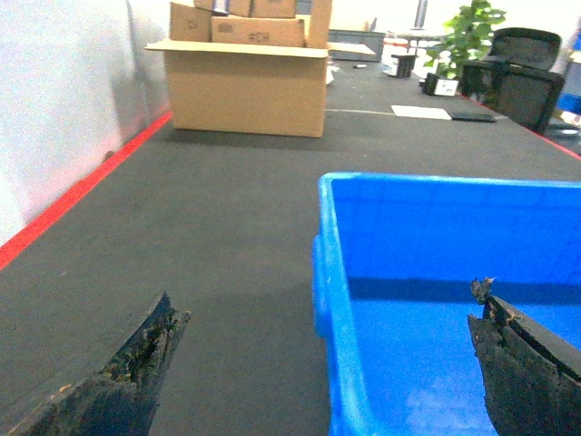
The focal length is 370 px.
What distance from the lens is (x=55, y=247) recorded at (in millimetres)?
622

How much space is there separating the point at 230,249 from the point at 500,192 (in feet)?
1.378

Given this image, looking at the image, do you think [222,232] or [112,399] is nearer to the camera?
[112,399]

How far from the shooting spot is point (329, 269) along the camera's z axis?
322 mm

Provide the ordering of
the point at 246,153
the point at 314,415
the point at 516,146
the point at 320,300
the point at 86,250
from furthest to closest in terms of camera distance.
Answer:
the point at 516,146 → the point at 246,153 → the point at 86,250 → the point at 314,415 → the point at 320,300

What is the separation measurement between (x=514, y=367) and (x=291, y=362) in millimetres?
373

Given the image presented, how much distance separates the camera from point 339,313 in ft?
0.909

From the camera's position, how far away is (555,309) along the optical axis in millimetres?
508

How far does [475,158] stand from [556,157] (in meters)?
0.276

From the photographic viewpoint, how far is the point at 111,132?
3.331 feet

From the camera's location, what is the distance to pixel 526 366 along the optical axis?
0.083m

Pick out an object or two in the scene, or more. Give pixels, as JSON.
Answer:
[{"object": "white wall", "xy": [63, 110]}]

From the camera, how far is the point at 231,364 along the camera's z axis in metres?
0.429

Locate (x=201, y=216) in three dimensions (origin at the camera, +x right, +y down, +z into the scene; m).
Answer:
(-0.191, -0.020, 0.725)

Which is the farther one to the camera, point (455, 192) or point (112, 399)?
point (455, 192)

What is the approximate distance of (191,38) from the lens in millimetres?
1087

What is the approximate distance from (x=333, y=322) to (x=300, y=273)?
311 millimetres

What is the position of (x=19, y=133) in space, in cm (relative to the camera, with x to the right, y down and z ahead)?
(-51.9, -17.5, 68.3)
